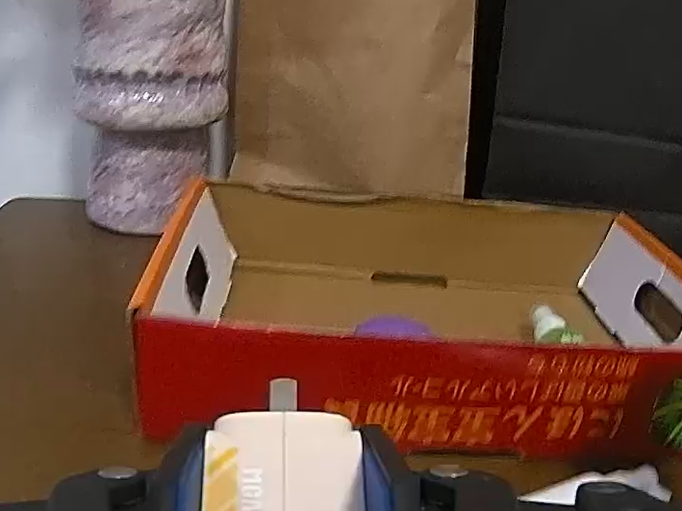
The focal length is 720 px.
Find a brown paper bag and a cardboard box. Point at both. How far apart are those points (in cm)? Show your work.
Brown paper bag: pixel (350, 29), depth ≈ 57.7 cm
Cardboard box: pixel (254, 288), depth ≈ 50.9 cm
Offset across the image ≈ 22.7 cm
Depth offset = 57.7 - 50.9 = 6.8 cm
Total distance = √(offset across the image² + depth offset²) = √(22.7² + 6.8²) = 23.7 cm
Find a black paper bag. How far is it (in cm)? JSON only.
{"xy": [634, 15], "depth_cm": 51.3}
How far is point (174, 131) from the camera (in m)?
0.576
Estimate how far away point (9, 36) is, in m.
0.650
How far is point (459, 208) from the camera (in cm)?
52.2
